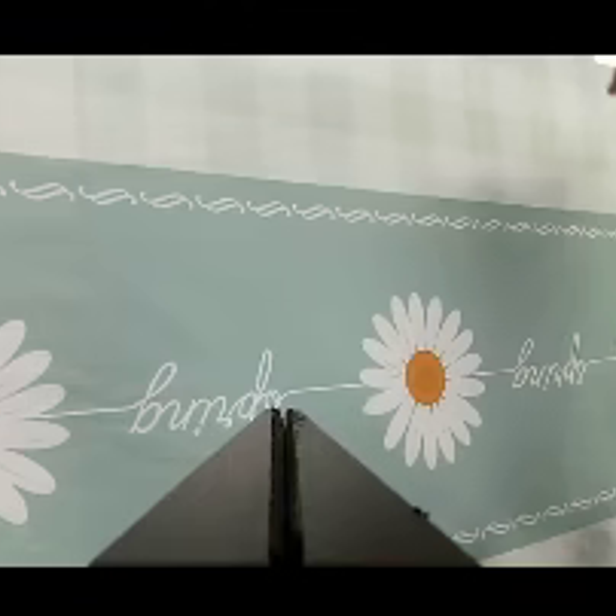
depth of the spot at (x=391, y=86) 537mm
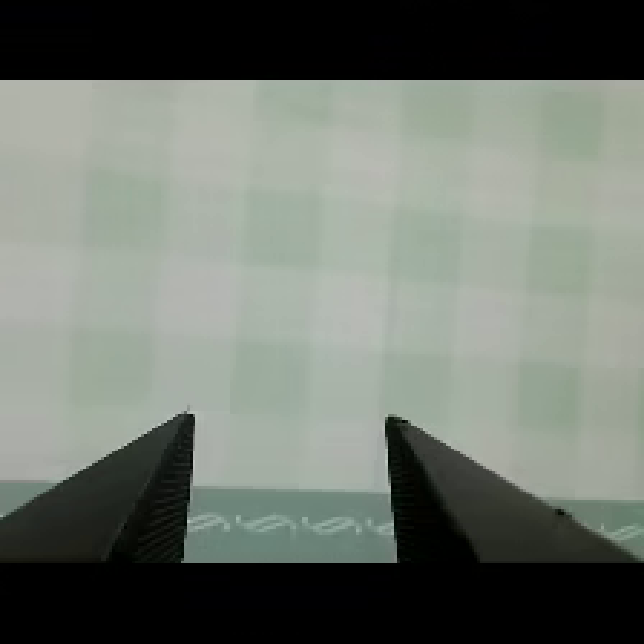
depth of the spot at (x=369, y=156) 365mm
